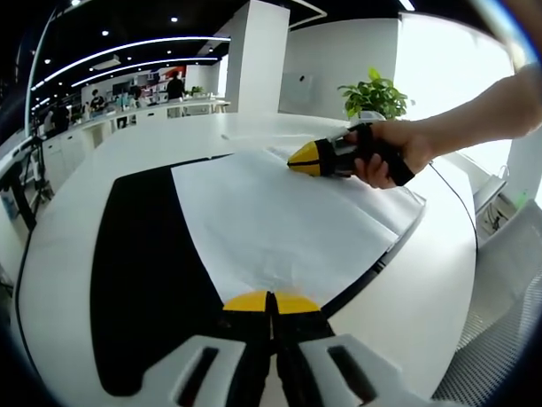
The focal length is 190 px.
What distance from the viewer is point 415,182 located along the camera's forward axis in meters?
0.369

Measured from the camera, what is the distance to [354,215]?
0.658ft

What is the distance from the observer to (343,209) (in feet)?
0.681

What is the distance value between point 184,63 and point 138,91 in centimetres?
306.6

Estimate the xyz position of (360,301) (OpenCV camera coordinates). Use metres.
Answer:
(0.070, 0.076, 0.120)

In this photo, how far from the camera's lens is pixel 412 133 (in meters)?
0.173

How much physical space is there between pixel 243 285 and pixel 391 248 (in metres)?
0.160

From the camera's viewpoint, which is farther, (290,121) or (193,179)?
(290,121)

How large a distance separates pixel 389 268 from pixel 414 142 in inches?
6.10

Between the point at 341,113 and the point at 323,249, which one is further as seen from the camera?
the point at 341,113

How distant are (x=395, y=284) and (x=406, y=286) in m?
0.013

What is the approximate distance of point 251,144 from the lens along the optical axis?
420 millimetres

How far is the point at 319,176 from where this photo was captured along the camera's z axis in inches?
10.67

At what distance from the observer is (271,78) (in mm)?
2492

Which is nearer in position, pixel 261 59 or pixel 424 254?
pixel 424 254

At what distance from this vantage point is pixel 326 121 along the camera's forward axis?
105.8 cm

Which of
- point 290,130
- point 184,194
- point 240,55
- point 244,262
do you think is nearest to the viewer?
point 244,262

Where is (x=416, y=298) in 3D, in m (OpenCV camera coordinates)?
(0.134, 0.087, 0.115)

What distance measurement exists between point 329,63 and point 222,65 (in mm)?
4619

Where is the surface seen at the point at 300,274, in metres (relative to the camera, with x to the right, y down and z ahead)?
(0.023, 0.055, 0.136)

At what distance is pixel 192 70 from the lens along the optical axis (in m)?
5.047

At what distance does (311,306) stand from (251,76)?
2.991 m

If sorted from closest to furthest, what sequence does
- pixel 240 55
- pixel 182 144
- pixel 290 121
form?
pixel 182 144 < pixel 290 121 < pixel 240 55
